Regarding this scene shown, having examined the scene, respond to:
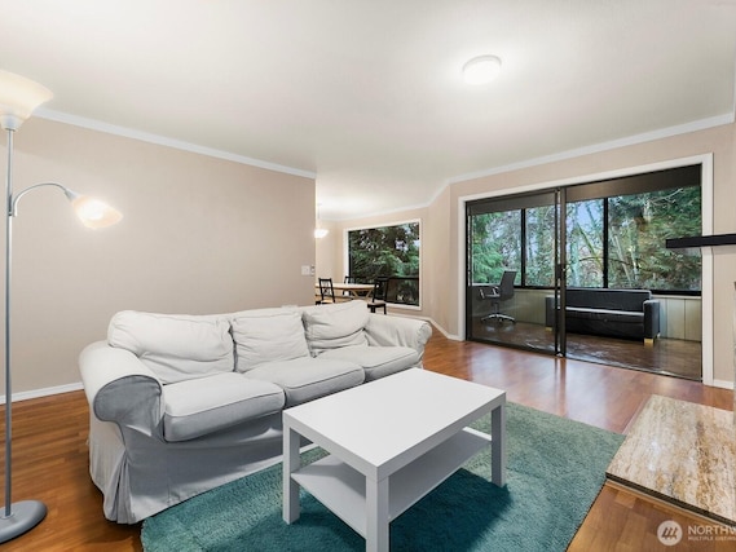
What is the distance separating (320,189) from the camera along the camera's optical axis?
5868mm

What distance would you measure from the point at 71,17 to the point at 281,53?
43.9 inches

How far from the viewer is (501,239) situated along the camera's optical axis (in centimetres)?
489

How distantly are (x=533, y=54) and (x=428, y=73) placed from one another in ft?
2.15

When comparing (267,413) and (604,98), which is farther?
(604,98)

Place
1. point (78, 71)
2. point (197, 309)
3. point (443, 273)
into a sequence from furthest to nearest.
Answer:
point (443, 273) → point (197, 309) → point (78, 71)

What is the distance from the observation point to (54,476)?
1806mm

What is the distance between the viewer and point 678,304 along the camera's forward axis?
512 centimetres

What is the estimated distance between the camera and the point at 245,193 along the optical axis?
4.20 meters

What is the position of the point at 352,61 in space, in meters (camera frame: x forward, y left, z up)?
(2.27, 0.10, 1.41)

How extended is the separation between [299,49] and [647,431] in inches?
130

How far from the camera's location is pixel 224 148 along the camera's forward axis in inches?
152

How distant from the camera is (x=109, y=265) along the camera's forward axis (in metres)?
3.27

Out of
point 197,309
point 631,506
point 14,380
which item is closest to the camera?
point 631,506

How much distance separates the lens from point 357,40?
207 centimetres

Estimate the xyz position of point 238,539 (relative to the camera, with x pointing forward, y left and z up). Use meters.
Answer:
(1.37, 0.52, -1.05)

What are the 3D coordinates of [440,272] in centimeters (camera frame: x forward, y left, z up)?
(620, -129, 7)

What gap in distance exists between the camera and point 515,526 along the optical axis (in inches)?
57.2

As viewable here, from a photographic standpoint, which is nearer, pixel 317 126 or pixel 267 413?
pixel 267 413

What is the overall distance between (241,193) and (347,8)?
2.78 metres

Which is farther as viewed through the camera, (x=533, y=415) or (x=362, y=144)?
(x=362, y=144)

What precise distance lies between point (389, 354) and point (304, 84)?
2.12 meters

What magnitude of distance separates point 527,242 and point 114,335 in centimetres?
455
